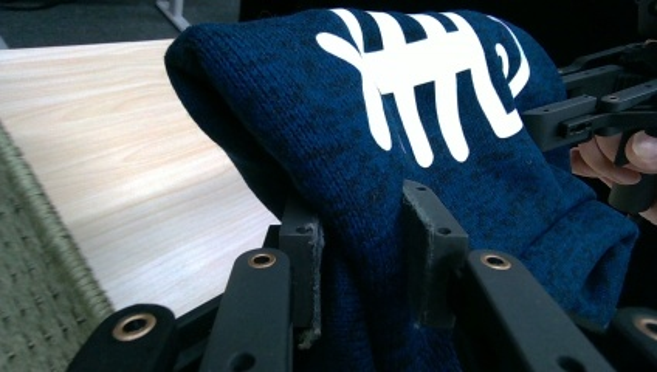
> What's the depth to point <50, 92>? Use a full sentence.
The estimated depth of point <50, 92> from the camera is 32.7 cm.
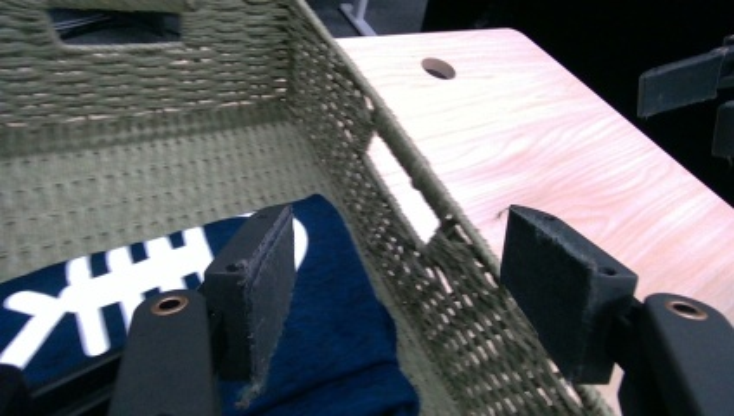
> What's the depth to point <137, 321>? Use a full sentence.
The estimated depth of point <137, 321> from the camera is 6.1 cm.
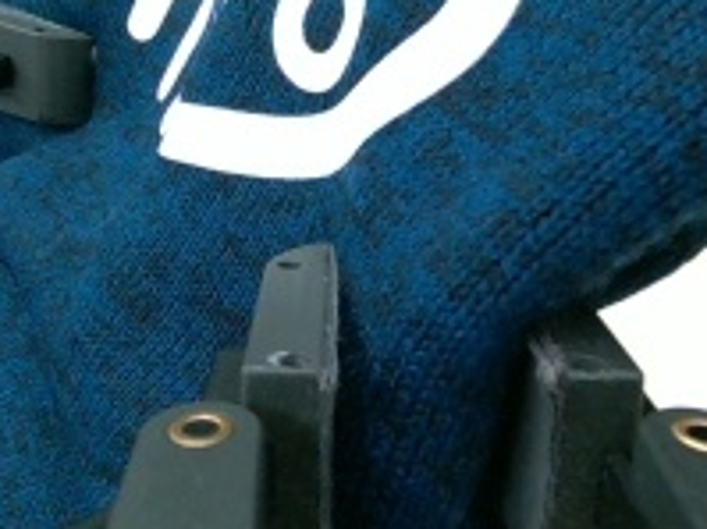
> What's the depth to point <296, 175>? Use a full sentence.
The estimated depth of point <296, 175> from the camera is 12.2 cm.
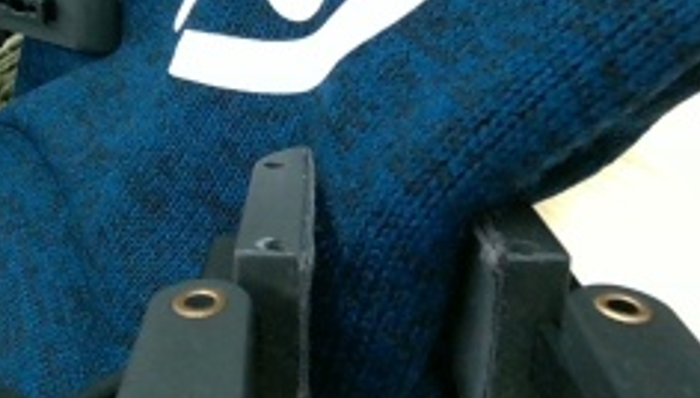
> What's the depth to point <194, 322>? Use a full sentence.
The estimated depth of point <194, 322> from the camera is 6.6 cm.
